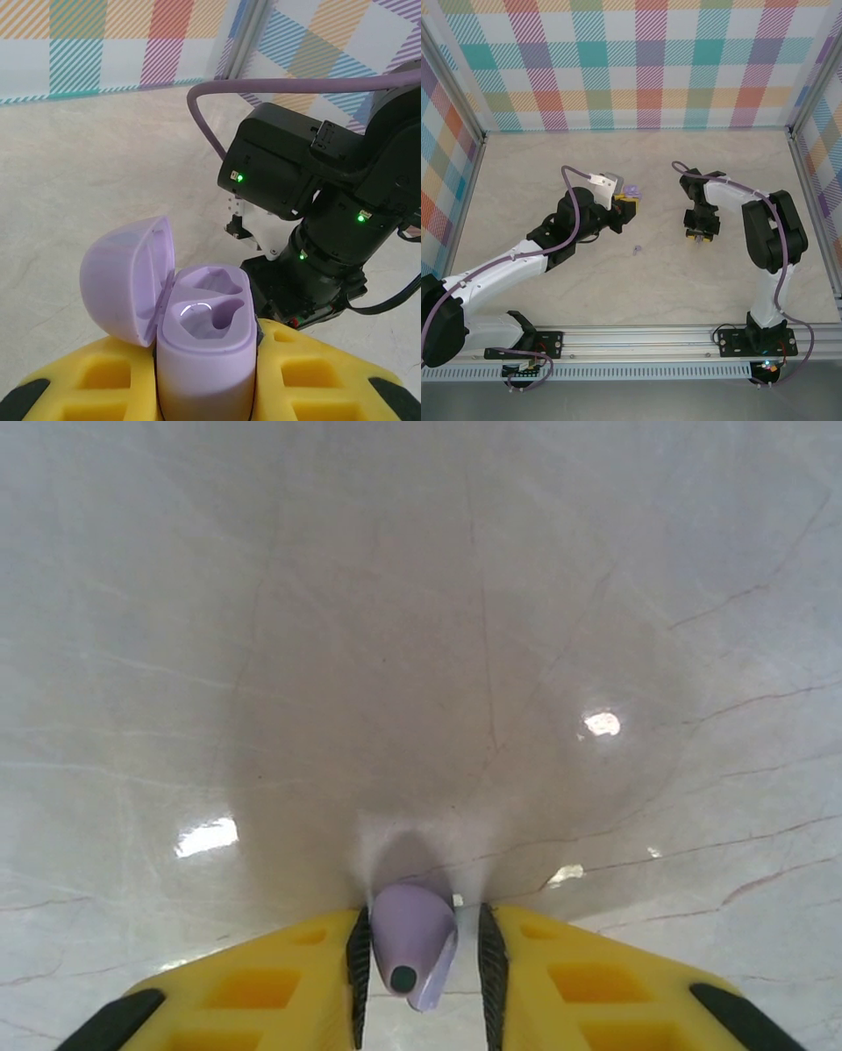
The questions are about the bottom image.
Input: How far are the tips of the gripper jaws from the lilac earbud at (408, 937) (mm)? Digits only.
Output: 12
